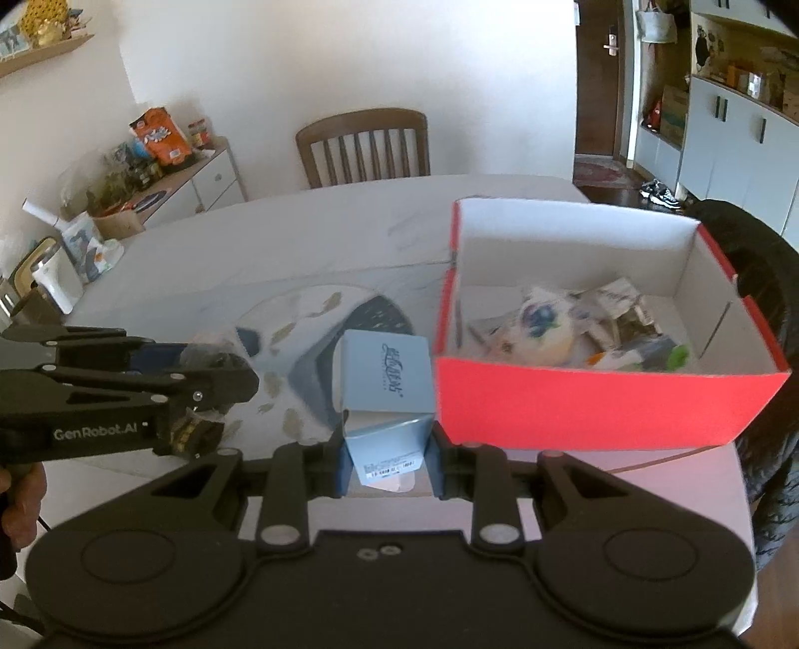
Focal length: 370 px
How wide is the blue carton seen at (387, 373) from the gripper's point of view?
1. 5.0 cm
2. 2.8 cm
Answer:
2.
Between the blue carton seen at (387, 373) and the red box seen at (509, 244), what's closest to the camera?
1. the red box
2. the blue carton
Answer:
2.
